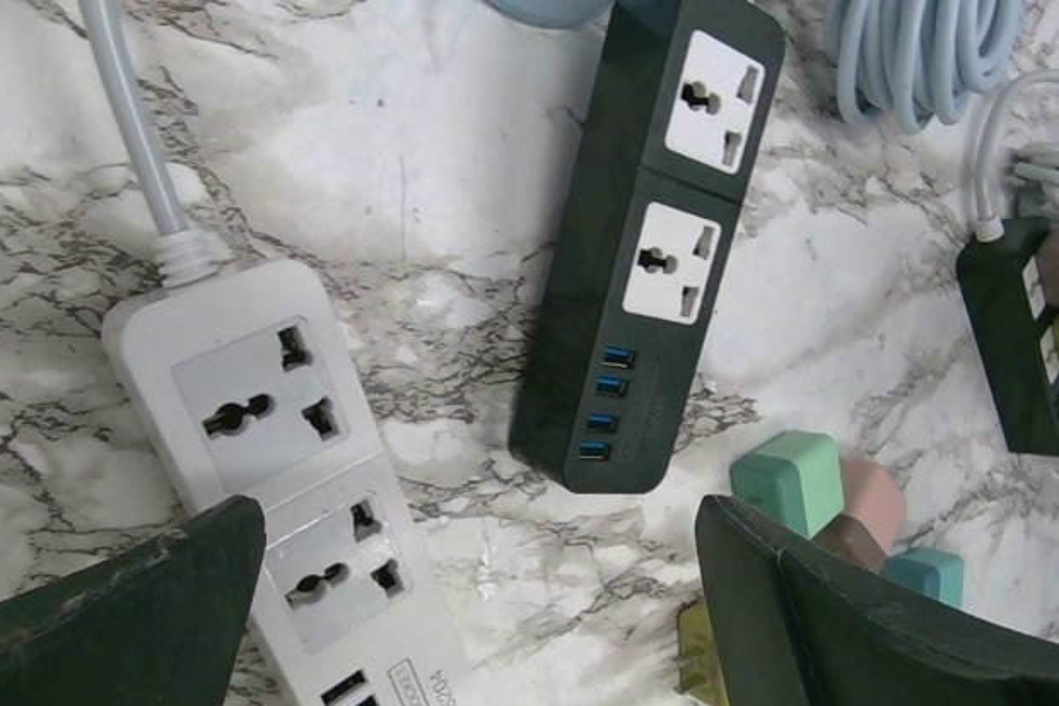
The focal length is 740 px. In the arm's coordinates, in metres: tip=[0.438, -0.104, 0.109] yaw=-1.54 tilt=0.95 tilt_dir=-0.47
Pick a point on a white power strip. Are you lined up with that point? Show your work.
White power strip: at (228, 346)
Where the gripper would land if it went straight down: (377, 479)
Error right in the image ≈ -0.036 m
Error up in the image ≈ 0.034 m
Image right, in the arm's axes = (cos(yaw), sin(yaw)) = (cos(-1.54), sin(-1.54)) = (0.031, -1.000)
Image up, in the arm's axes = (-sin(yaw), cos(yaw)) = (1.000, 0.031)
Move = error right × image right + error up × image up = -0.036 × (0.031, -1.000) + 0.034 × (1.000, 0.031) = (0.033, 0.037) m
Goal = tip + move = (0.438, -0.104) + (0.033, 0.037) = (0.471, -0.067) m
Distance to move = √(0.033² + 0.037²) = 0.050 m
Lined up (within 0.02 m)? 0.050 ≥ 0.02, so no
